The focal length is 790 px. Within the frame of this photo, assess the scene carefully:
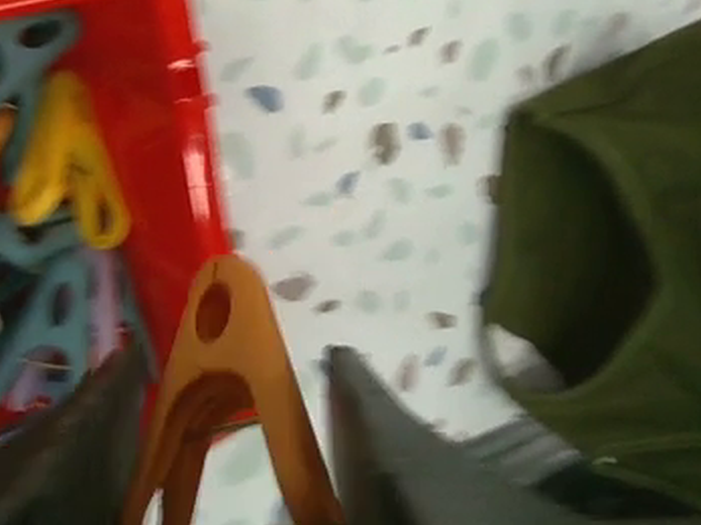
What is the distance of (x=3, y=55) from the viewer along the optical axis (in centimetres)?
20.9

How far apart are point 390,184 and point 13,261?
7.16 inches

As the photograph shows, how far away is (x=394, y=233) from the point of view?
36.5cm

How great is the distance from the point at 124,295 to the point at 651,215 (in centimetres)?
24.8

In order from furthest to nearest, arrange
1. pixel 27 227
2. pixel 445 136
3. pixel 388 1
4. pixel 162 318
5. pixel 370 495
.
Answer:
pixel 445 136 → pixel 388 1 → pixel 162 318 → pixel 27 227 → pixel 370 495

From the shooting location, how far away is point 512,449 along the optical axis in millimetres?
473

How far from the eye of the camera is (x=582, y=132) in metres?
0.382

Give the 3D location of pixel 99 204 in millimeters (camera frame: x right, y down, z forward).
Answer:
(-79, -18, 241)

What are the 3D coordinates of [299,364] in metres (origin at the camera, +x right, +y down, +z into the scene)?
(-0.023, 0.045, 0.353)

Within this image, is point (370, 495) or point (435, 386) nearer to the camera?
point (370, 495)

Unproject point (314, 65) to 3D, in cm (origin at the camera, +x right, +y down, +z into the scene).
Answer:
(-1.5, -7.9, 31.1)

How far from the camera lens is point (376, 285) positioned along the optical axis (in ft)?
1.205

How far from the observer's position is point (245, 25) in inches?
11.32

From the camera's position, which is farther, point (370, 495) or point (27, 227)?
point (27, 227)

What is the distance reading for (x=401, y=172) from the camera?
1.170ft

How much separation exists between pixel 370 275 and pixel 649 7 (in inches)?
8.63

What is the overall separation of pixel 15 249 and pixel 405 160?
0.617 ft

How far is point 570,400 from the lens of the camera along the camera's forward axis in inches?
16.15

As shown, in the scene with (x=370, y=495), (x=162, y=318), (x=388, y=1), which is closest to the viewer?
(x=370, y=495)

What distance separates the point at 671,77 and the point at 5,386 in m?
0.316

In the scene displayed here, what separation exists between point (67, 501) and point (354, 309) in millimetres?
282

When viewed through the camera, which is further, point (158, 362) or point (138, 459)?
point (158, 362)

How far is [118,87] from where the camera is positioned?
0.736 feet
